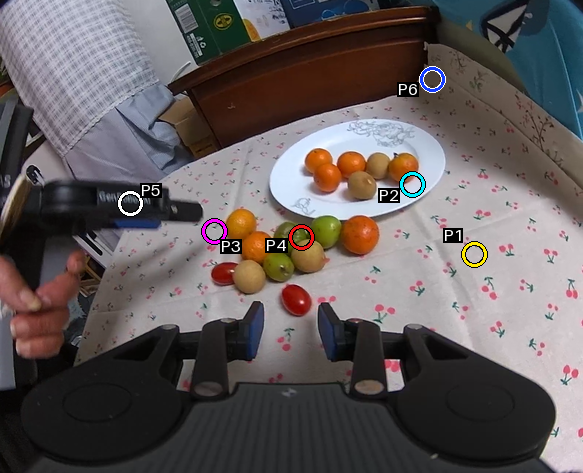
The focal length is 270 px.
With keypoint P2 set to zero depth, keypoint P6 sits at 4.1 inches.
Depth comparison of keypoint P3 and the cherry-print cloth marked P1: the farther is keypoint P3.
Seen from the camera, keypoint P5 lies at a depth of 5.9 inches.
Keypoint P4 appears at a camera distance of 9.0 inches.
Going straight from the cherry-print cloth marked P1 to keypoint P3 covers 10.6 inches.
